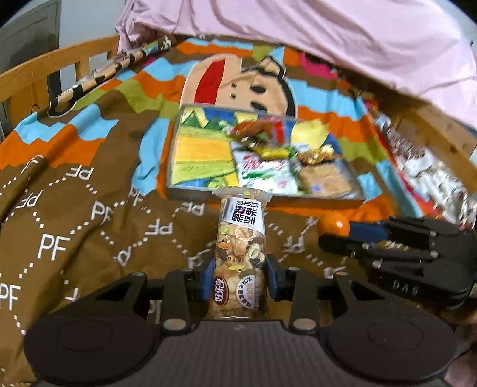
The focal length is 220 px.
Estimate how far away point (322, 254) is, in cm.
28.4
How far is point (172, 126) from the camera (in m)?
0.395
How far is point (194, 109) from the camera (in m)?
0.446
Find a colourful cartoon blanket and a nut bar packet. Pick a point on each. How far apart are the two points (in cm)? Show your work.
Colourful cartoon blanket: at (86, 214), depth ≈ 19.4 cm
Nut bar packet: at (239, 285), depth ≈ 12.8 cm
Gap in the image plane ≈ 16.6 cm
Depth gap = 19.4 − 12.8 = 6.6 cm
Distance = √(gap in the image plane² + depth gap²) = √(16.6² + 6.6²) = 17.9 cm
